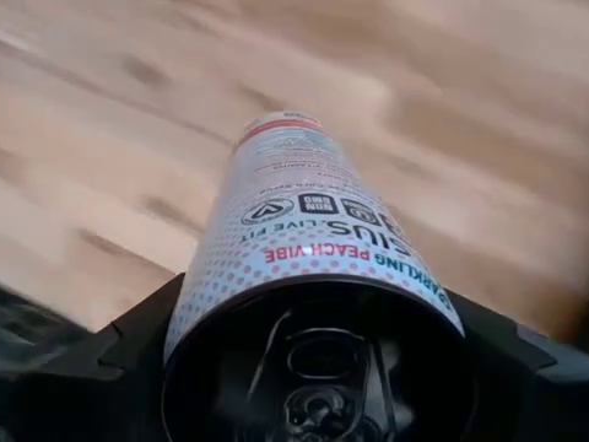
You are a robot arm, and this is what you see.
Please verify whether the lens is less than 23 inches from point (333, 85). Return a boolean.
true
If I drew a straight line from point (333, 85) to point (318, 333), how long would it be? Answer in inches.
It's about 11.5 inches.
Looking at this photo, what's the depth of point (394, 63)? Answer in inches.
Roughly 12.7 inches.
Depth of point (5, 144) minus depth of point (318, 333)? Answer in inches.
12.0 inches farther.
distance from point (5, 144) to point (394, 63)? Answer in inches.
Estimated: 14.8 inches.
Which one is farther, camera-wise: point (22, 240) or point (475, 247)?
Point (22, 240), it's more distant.
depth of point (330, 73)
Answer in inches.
13.0 inches or so.
